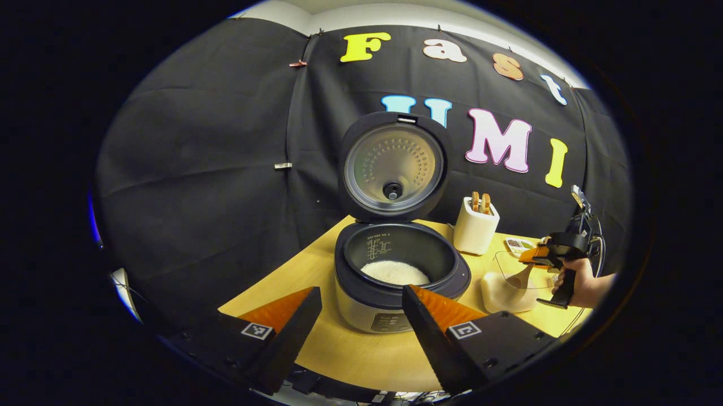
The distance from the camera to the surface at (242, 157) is 0.64m.
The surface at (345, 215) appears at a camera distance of 0.98m.
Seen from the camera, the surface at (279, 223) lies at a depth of 0.93m.
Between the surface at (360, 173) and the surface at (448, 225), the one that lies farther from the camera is the surface at (448, 225).
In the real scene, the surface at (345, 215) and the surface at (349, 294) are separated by 0.78m, point to point.
